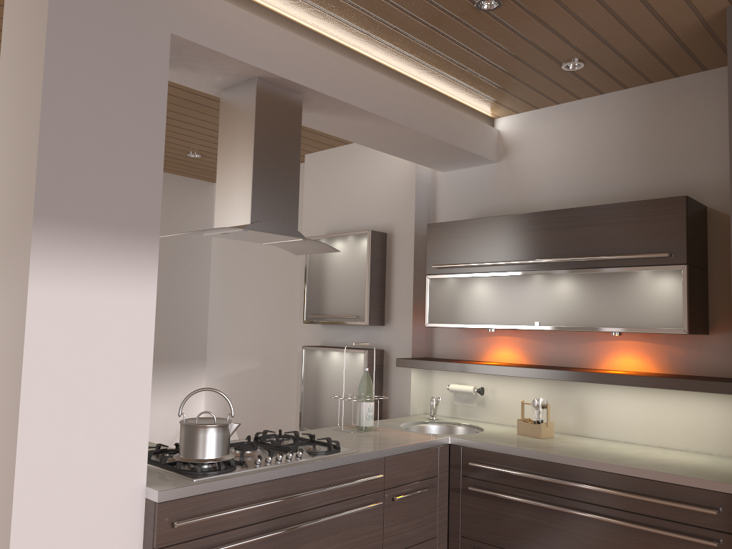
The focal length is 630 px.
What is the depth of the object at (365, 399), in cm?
329.4
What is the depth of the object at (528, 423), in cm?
327.7
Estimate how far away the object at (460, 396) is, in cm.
371.0
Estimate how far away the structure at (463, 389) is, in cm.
372.1
